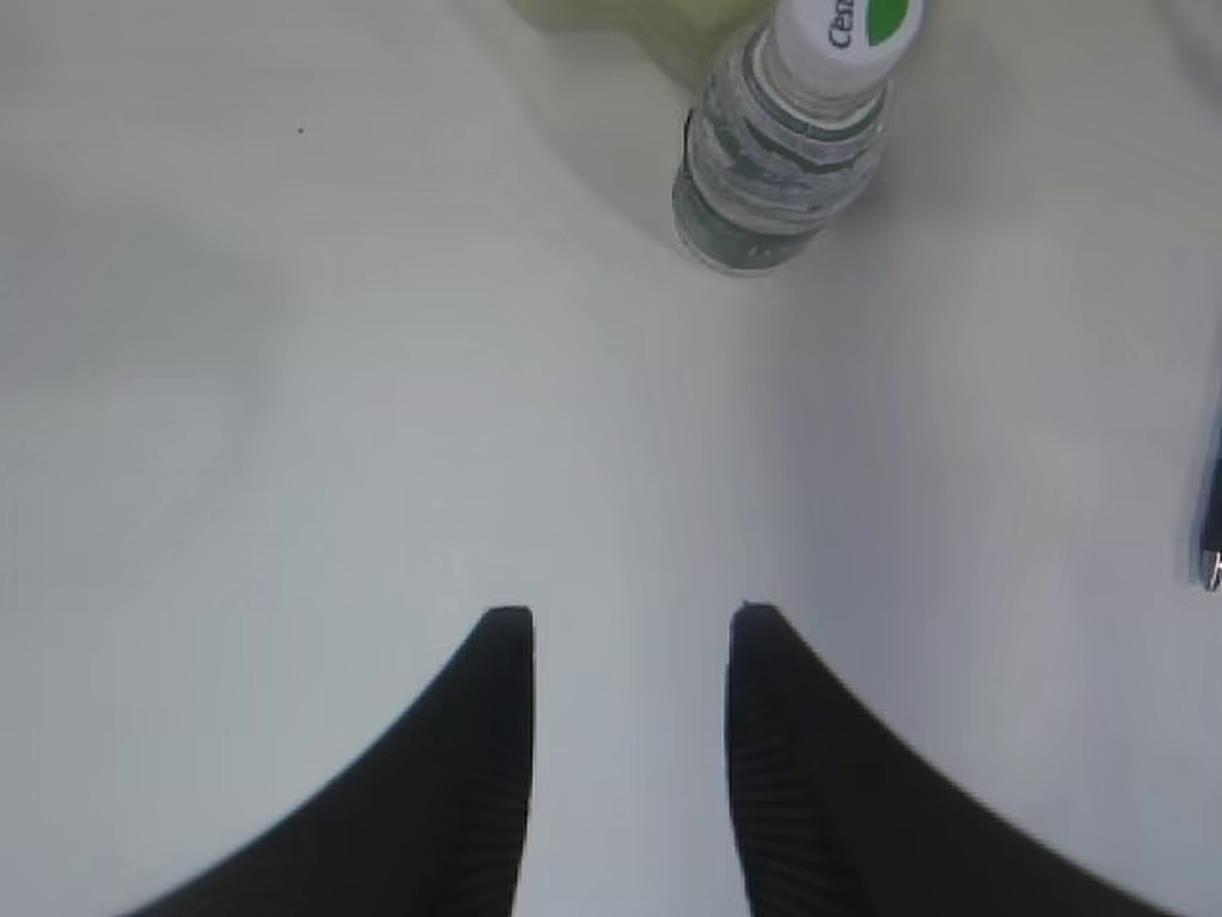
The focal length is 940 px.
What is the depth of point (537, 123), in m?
0.396
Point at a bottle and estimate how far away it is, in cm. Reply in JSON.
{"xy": [783, 138], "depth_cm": 25.9}
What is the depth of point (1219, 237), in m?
0.392
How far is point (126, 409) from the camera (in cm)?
39.3
